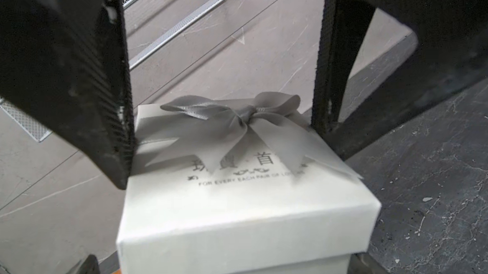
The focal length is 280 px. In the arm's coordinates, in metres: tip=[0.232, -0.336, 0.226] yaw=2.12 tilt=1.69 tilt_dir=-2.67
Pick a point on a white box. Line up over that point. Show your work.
White box: pixel (240, 222)
Spot straight below the gripper: (224, 272)
Error right in the image: about 0.018 m
Error up in the image: about -0.010 m (measured parallel to the ground, though from here the point appears above the landing spot)
Image right, in the arm's axes = (cos(yaw), sin(yaw)) = (cos(2.12), sin(2.12)) = (-0.522, 0.853)
Image up, in the arm's axes = (-sin(yaw), cos(yaw)) = (-0.853, -0.522)
Move = error right * image right + error up * image up = 0.018 * (-0.522, 0.853) + (-0.010) * (-0.853, -0.522) = (-0.001, 0.021) m
Target = tip + move = (0.232, -0.336) + (-0.001, 0.021) = (0.231, -0.315) m
Distance to move = sqrt((-0.001)^2 + 0.021^2) = 0.021 m
Already lined up (within 0.02 m)? 0.021 >= 0.02, so no
